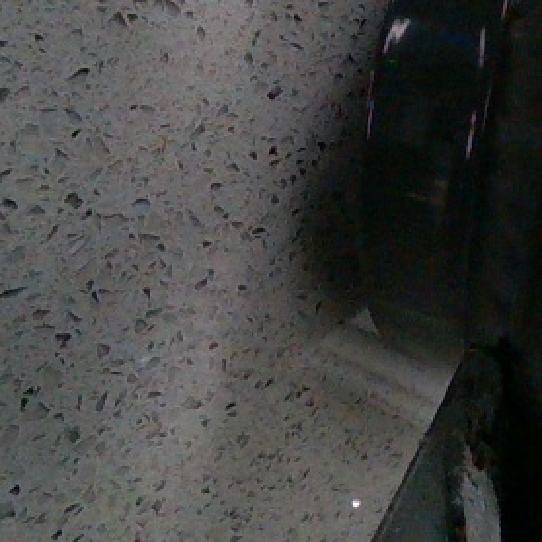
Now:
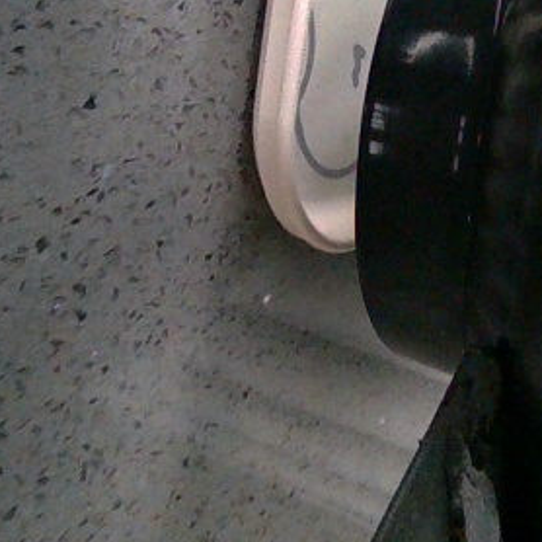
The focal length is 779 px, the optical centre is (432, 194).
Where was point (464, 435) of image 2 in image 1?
on the gripper
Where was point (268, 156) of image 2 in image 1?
out of view
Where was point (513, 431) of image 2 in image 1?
on the gripper
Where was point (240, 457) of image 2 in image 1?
out of view
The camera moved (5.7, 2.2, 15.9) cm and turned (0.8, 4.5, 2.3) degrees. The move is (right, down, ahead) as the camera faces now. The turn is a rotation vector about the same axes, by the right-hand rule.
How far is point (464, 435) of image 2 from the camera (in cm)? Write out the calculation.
Same point in image 1: it moves with the camera, so can't triangulate
Depth by eye ≈ 7.8 cm
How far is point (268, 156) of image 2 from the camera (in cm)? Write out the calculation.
Same point in image 1: out of view, so can't triangulate
Depth by eye ≈ 15.6 cm
